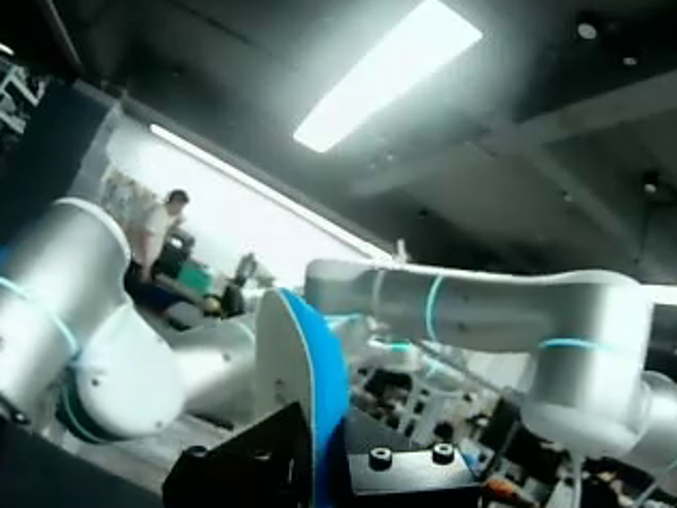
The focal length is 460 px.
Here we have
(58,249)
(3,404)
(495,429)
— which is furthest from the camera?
(495,429)

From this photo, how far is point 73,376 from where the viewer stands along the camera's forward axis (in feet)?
1.052

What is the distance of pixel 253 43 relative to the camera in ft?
10.430

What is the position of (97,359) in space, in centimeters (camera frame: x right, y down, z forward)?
(-20.0, 8.8, 33.2)

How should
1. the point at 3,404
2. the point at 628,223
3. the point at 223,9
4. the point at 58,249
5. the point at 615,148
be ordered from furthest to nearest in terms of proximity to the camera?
the point at 628,223, the point at 223,9, the point at 615,148, the point at 58,249, the point at 3,404

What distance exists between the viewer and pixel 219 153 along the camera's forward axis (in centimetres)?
440.9

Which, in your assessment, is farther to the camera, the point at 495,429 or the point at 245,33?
the point at 245,33

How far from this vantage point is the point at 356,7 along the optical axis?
2.458m

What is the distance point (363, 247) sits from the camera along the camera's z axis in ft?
15.847

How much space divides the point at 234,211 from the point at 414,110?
2269mm

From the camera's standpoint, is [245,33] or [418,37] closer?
[418,37]

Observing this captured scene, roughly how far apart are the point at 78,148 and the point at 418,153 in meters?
2.599

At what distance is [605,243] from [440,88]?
2100 millimetres

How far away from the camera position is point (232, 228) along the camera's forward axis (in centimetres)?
458.8

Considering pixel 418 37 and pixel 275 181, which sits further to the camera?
pixel 275 181

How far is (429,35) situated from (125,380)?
1.901 meters

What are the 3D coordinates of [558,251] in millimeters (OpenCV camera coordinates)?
(2173, -16, 4113)

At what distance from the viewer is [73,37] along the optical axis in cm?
355.8

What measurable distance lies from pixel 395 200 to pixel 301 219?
1009 mm

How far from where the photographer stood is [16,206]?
1500 millimetres

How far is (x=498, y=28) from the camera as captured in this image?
214.8 cm

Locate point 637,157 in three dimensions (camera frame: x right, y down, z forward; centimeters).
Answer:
(201.0, -63.5, 251.0)

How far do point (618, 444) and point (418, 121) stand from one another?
10.236ft
